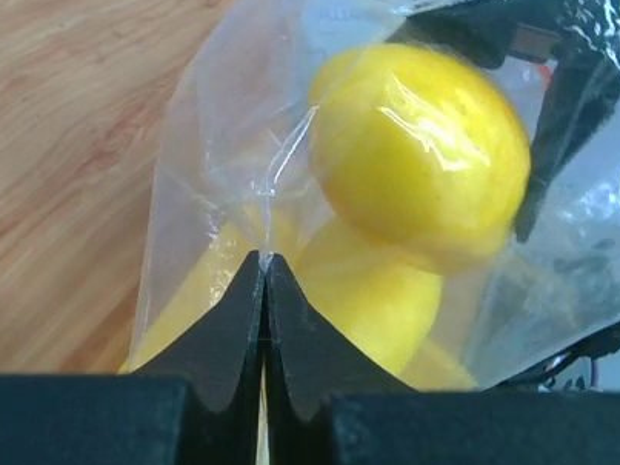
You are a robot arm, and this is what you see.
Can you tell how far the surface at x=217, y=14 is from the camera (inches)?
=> 24.3
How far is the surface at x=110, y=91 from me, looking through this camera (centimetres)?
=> 49.8
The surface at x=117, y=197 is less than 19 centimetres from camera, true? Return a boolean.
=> False
